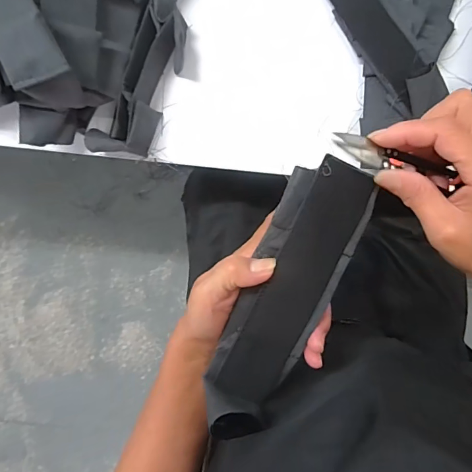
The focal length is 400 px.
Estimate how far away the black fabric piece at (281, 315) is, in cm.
25.7
